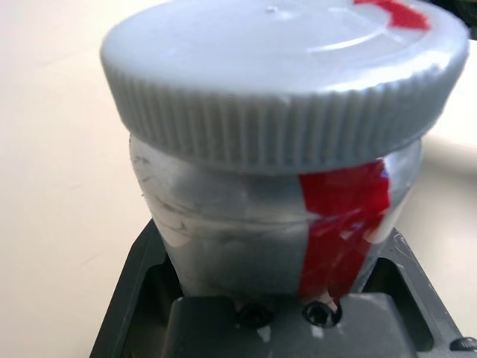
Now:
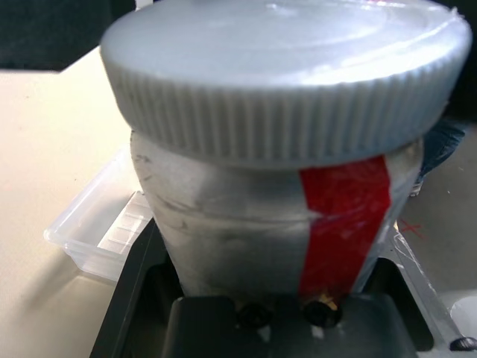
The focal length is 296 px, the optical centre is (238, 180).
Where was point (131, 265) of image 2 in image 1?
on the gripper
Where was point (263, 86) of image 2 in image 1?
moved
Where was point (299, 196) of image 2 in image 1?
moved
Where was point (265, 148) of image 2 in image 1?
moved
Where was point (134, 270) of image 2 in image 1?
on the gripper
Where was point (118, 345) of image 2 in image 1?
on the gripper
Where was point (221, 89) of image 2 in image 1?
moved
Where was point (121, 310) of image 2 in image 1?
on the gripper
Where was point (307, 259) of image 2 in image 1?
on the gripper
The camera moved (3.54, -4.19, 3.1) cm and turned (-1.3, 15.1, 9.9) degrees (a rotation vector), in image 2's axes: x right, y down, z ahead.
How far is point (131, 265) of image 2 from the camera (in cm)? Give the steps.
Match in image 1: it moves with the camera, so can't triangulate
Estimated depth ≈ 8.4 cm
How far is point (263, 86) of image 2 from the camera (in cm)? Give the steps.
Match in image 1: it moved, so can't triangulate
Estimated depth ≈ 4.6 cm
